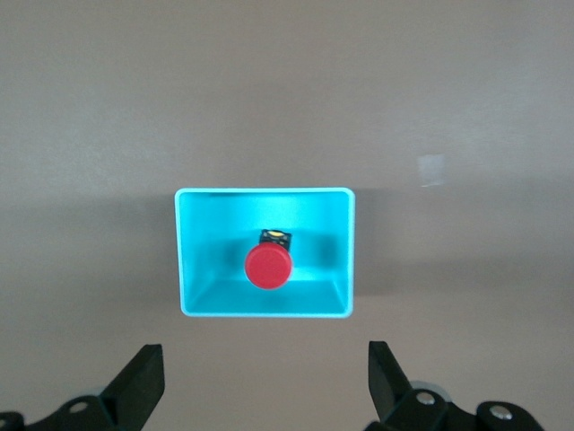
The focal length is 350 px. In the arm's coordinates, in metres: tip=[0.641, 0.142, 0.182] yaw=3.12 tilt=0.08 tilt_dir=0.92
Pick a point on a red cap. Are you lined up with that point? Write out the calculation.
Red cap: pixel (267, 262)
Going straight down, the gripper lands at: (283, 276)
Error right in the image ≈ -0.012 m
Error up in the image ≈ 0.011 m
Image right, in the arm's axes = (cos(yaw), sin(yaw)) = (cos(3.12), sin(3.12)) = (-1.000, 0.022)
Image up, in the arm's axes = (-sin(yaw), cos(yaw)) = (-0.022, -1.000)
Move = error right × image right + error up × image up = -0.012 × (-1.000, 0.022) + 0.011 × (-0.022, -1.000) = (0.012, -0.011) m
Goal = tip + move = (0.641, 0.142) + (0.012, -0.011) = (0.653, 0.131) m
Distance to move = √(0.012² + (-0.011)²) = 0.016 m
Lined up (within 0.02 m)? 0.016 < 0.02, so yes
